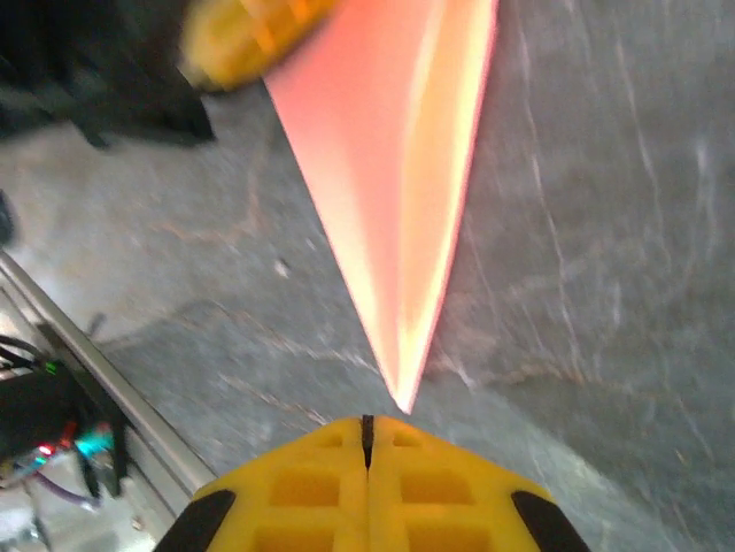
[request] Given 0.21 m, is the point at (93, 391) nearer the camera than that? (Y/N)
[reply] N.
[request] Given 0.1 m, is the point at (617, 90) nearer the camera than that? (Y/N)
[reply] Y.
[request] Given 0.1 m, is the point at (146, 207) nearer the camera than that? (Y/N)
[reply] N.
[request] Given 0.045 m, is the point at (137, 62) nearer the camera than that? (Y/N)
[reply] N.
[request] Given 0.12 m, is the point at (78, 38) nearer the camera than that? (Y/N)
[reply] Y.
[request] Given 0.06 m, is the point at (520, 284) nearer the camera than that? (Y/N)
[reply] N.
